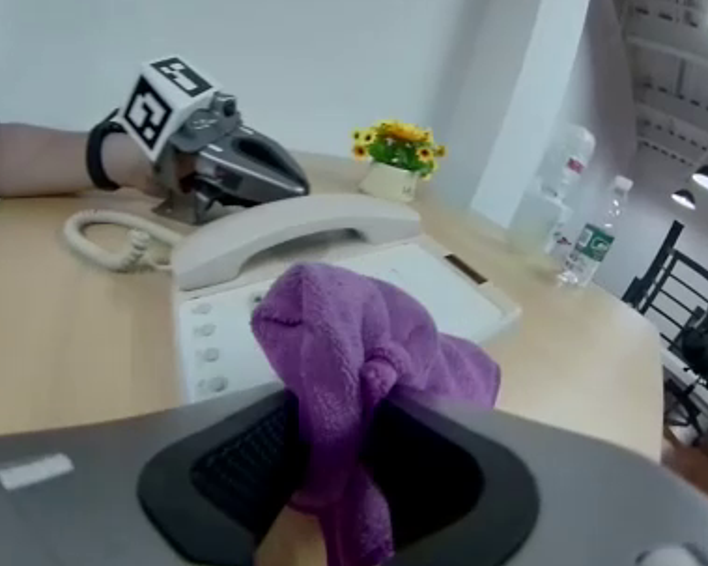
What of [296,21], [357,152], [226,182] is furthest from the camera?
[296,21]

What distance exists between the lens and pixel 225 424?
69 mm

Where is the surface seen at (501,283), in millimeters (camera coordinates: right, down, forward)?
(226, 3, 406)

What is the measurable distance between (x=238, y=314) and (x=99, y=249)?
15.4cm

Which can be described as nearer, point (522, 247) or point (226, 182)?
point (226, 182)

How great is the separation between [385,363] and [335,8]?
3.382 ft

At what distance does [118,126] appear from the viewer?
22.0 centimetres

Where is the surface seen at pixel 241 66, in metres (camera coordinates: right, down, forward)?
(-0.321, -0.611, 0.630)

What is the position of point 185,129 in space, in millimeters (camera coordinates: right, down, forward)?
(-150, -133, 205)

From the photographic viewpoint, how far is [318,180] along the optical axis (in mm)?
602

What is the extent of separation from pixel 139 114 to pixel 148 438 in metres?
0.269

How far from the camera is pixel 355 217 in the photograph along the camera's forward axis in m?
0.204

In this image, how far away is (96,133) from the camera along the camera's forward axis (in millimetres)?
214

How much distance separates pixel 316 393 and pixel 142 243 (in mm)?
187

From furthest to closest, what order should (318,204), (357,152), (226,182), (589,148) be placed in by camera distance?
(589,148) > (357,152) > (226,182) > (318,204)

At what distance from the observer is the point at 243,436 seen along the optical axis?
0.224 ft

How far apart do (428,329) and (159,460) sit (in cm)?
9.9

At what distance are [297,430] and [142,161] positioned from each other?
0.987 ft

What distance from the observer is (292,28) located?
2.054 feet

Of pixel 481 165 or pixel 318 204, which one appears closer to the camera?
pixel 318 204

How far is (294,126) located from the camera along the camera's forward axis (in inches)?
32.31

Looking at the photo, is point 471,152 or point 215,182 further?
point 471,152

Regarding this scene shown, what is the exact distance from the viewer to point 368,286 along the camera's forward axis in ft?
0.352
